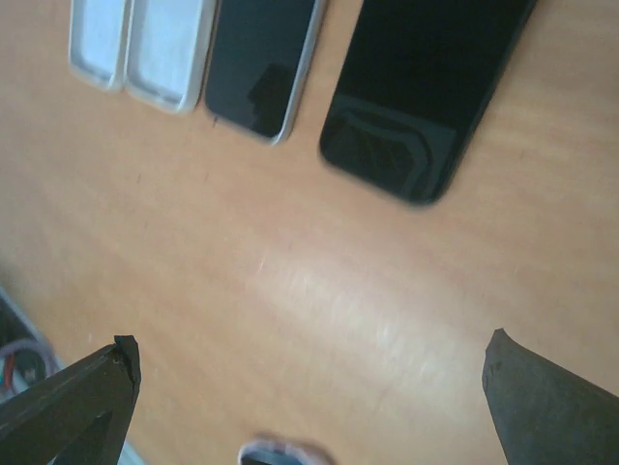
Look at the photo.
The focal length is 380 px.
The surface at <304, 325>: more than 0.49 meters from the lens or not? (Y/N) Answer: N
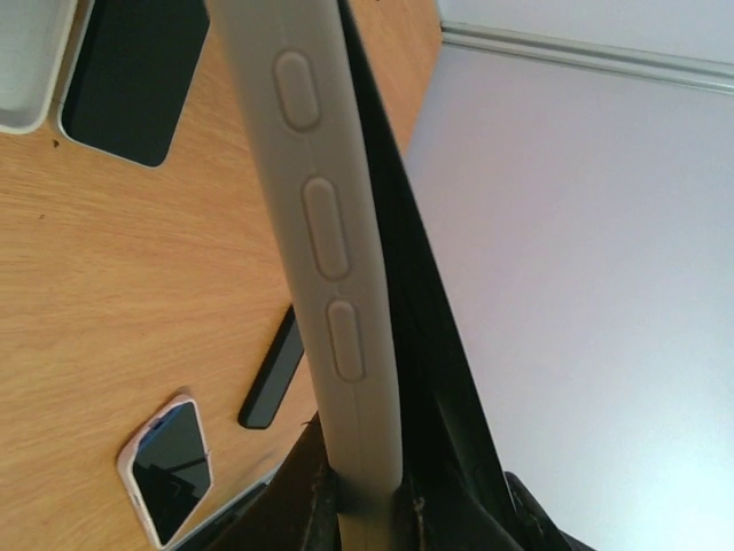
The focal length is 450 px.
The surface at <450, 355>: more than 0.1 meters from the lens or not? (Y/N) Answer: N
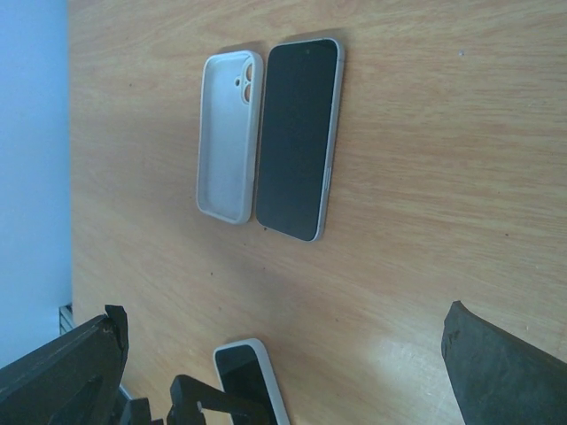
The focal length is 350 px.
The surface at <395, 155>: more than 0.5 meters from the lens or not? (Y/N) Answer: N
